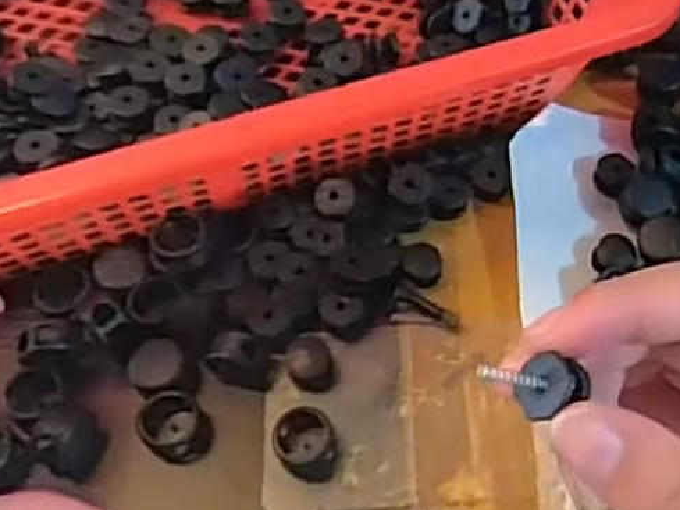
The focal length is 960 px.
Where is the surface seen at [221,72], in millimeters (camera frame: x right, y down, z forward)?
(-39, -62, 331)

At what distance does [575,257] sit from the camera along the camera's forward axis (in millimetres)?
310

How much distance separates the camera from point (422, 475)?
11.03 inches

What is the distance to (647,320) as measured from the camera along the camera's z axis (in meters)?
0.194

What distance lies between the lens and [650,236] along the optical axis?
0.299 metres

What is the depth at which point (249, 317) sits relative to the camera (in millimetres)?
301

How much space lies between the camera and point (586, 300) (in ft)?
0.642

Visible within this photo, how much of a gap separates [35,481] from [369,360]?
3.84 inches

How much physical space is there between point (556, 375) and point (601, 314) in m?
0.016

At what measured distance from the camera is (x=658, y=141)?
31.5 cm

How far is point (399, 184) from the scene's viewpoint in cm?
31.1

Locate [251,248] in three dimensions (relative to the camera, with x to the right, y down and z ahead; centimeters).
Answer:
(-2.7, -0.3, 31.5)

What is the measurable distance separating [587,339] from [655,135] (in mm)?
147

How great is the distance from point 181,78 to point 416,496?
0.158m

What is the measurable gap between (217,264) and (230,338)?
0.031m

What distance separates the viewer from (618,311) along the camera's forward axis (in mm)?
194

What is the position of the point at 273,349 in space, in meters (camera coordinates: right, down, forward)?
(-0.019, 0.028, 0.297)

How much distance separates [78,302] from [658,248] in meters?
0.179
